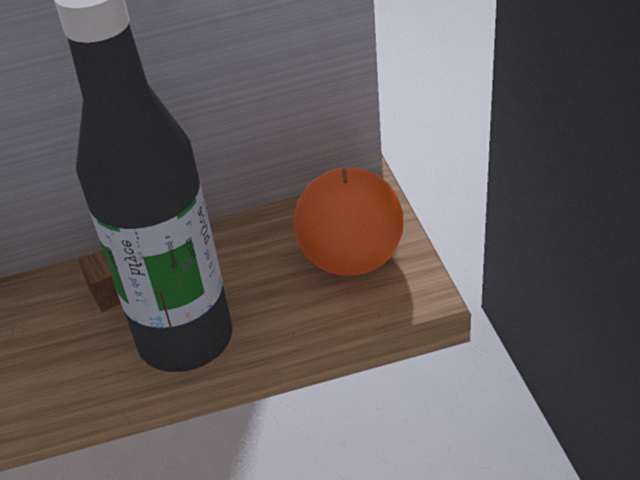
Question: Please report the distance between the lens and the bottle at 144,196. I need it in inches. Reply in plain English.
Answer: The distance from the camera to the bottle at 144,196 comes out to 17.7 inches.

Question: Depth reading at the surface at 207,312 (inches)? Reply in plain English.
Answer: The range from the camera to the surface at 207,312 is 20.5 inches.

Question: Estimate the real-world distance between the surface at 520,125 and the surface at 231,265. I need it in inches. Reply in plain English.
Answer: The distance of the surface at 520,125 from the surface at 231,265 is about 27.4 inches.

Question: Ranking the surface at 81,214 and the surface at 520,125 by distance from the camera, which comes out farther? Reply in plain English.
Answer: Between the surface at 81,214 and the surface at 520,125, the more distant from the lens is the surface at 520,125.

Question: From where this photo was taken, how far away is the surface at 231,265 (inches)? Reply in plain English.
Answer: Along the camera's viewing axis, the surface at 231,265 is 23.8 inches out.

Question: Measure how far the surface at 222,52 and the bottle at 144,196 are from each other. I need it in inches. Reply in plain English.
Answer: The segment joining the surface at 222,52 and the bottle at 144,196 has a length of 5.7 inches.

